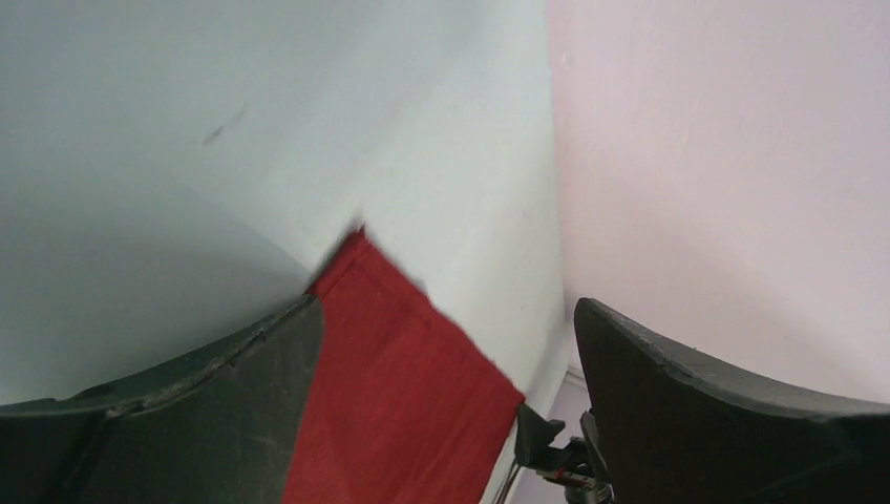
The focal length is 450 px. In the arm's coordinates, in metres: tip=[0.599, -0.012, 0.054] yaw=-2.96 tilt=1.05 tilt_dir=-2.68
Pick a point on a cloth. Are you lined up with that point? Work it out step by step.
Cloth: at (412, 404)
Spot straight below the gripper: (348, 269)
Offset right in the picture ≈ 0.033 m
Offset up in the picture ≈ -0.124 m
Picture right, in the arm's axes = (cos(yaw), sin(yaw)) = (cos(-2.96), sin(-2.96)) = (-0.984, -0.181)
Picture up, in the arm's axes = (-sin(yaw), cos(yaw)) = (0.181, -0.984)
Move = offset right × picture right + offset up × picture up = 0.033 × (-0.984, -0.181) + (-0.124) × (0.181, -0.984) = (-0.055, 0.116) m
Goal = tip + move = (0.599, -0.012) + (-0.055, 0.116) = (0.544, 0.104) m
Length of the move = √((-0.055)² + 0.116²) = 0.128 m
Lined up (within 0.02 m)? 0.128 ≥ 0.02, so no
